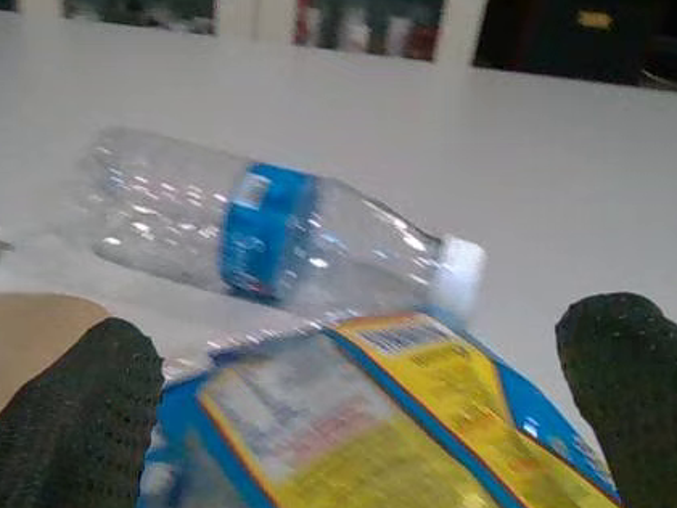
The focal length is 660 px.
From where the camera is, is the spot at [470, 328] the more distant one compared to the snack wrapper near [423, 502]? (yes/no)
Yes.
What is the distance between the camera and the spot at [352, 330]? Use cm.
18.0
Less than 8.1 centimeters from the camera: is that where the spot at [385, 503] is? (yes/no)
No.
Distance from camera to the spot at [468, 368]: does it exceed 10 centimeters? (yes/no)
Yes.
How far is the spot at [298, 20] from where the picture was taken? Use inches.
40.8
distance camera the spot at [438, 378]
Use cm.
16.3
